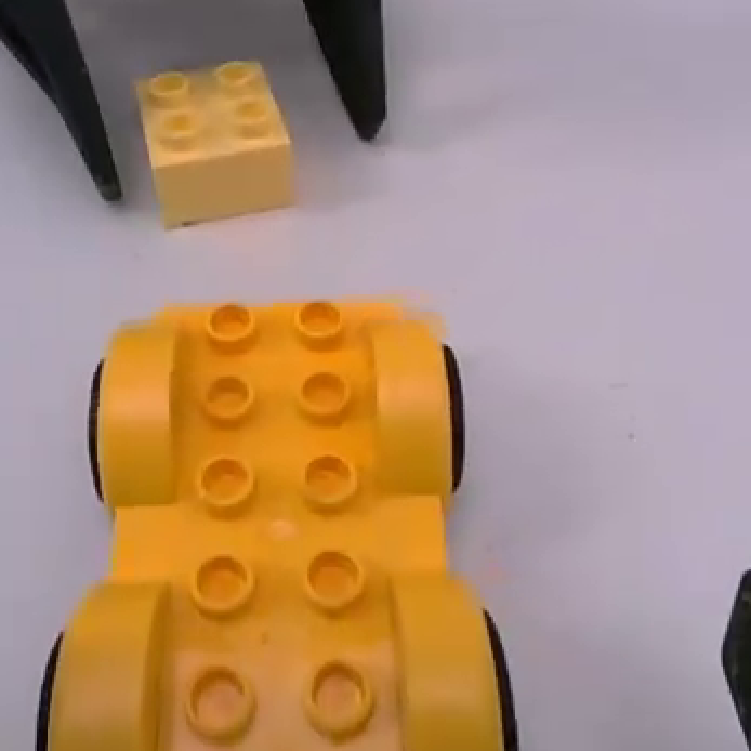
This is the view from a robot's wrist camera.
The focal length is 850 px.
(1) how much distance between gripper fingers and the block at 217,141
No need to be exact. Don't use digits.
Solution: twelve centimetres
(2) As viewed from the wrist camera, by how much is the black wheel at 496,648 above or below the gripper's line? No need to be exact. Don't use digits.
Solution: two centimetres down
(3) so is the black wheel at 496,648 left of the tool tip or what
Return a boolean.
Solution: false
